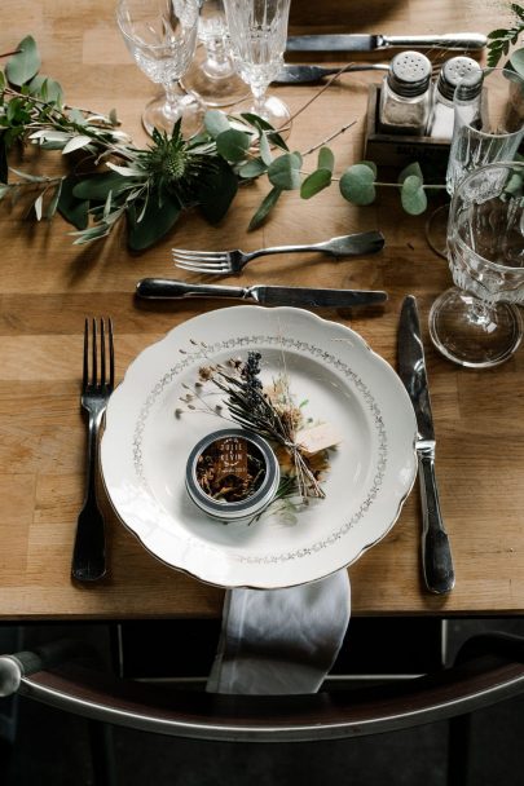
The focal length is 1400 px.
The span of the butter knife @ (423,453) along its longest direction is 24.3 cm.
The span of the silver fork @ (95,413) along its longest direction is 21.2 cm.
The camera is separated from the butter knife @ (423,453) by 115.3 cm.
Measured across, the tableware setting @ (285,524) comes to 25.4 cm.
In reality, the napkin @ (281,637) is 9.8 cm wide.
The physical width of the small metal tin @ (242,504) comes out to 7.1 cm.
